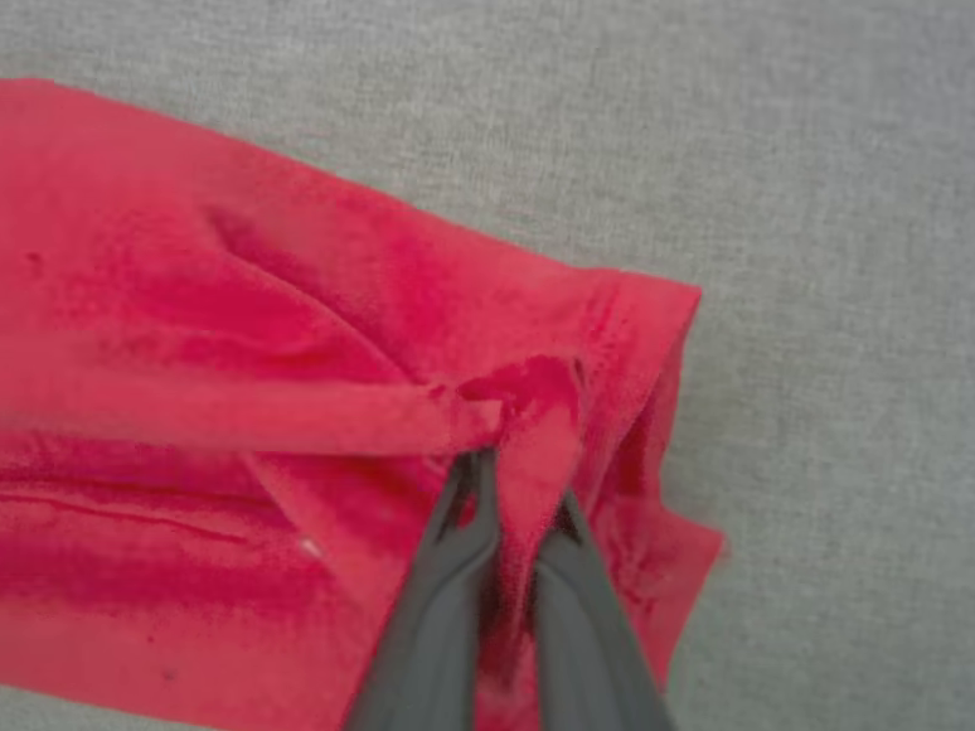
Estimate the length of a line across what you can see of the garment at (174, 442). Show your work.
Real size ~ 13.2 cm
Edge pixels: (110, 706), (248, 145)
Size in the image = sqrt((248 - 110)**2 + (706 - 145)**2) = 578 px
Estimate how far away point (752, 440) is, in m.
0.146
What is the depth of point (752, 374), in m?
0.146
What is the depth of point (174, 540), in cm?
13.8
